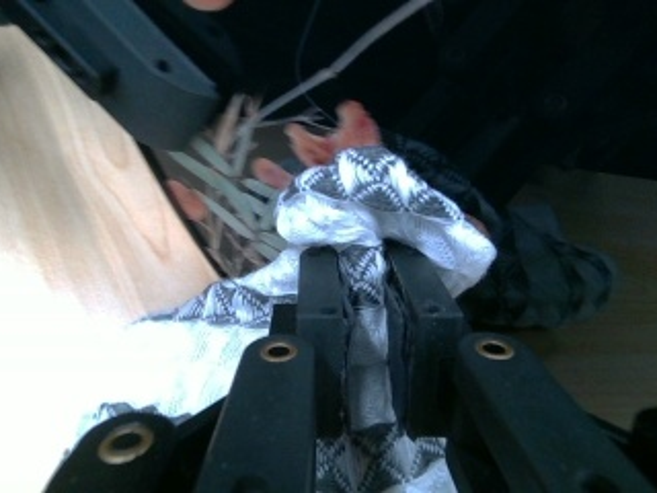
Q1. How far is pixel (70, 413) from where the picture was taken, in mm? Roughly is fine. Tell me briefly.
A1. The range from the camera to pixel (70, 413) is 143 mm.

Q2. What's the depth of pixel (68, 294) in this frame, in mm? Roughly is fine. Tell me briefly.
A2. The photo places pixel (68, 294) at a depth of 160 mm.

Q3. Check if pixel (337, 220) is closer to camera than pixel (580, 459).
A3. no

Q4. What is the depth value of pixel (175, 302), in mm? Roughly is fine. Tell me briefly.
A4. The distance between the lens and pixel (175, 302) is 163 mm.

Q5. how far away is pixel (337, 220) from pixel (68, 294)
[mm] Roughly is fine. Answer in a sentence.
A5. The segment joining pixel (68, 294) and pixel (337, 220) has a length of 121 mm.

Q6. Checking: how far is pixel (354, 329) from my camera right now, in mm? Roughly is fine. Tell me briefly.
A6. The depth at pixel (354, 329) is 90 mm.

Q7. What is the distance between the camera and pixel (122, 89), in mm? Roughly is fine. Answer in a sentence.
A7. Relative to the camera, pixel (122, 89) sits at a depth of 93 mm.

